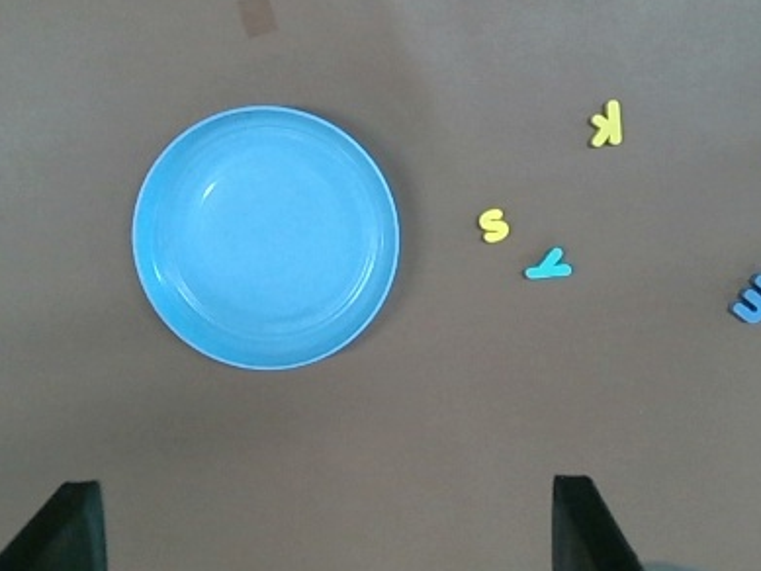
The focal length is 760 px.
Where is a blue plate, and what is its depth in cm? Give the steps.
Pixel: (267, 225)
Endpoints: (134, 237), (398, 237)
Size in pixels = 398 − 134 = 264 px
Real size ≈ 19.6 cm
Distance from the camera = focal length × real size / size in pixels = 760 × 19.6 / 264 = 56.4 cm
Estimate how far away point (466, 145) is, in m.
0.577
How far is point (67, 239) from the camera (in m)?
0.585
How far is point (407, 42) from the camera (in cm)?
56.8
